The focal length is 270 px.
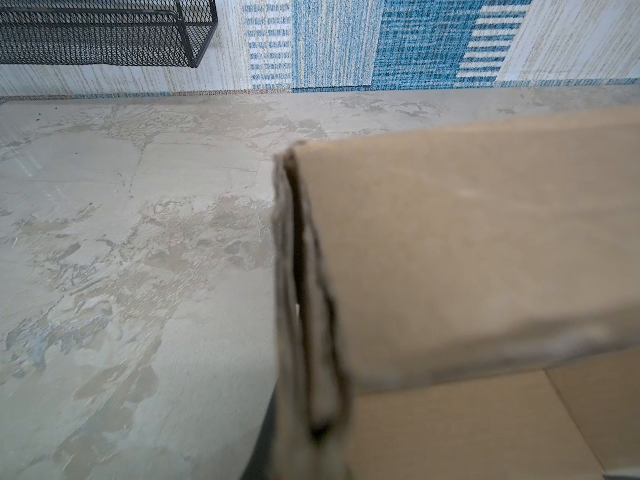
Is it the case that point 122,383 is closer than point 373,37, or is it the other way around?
point 122,383

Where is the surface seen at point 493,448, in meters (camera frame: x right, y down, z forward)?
(0.091, 0.103, 0.155)

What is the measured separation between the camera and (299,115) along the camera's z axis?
36.6 cm

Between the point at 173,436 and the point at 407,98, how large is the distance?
45.0 centimetres

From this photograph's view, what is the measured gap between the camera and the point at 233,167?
29.0cm

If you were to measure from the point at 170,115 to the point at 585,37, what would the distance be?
0.634m

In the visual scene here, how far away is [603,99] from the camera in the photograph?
422mm

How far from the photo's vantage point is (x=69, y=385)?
15.6 cm

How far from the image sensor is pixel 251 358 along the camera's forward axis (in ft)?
0.572

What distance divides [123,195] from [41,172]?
0.115 meters

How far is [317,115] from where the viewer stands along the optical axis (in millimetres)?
368

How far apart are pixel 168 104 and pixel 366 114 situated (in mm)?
287

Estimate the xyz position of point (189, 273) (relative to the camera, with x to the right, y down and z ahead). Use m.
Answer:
(-0.105, 0.025, 0.208)

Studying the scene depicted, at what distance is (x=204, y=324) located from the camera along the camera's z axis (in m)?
0.185

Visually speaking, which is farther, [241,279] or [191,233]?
[191,233]

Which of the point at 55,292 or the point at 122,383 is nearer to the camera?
the point at 122,383

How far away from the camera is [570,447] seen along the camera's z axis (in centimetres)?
15.9
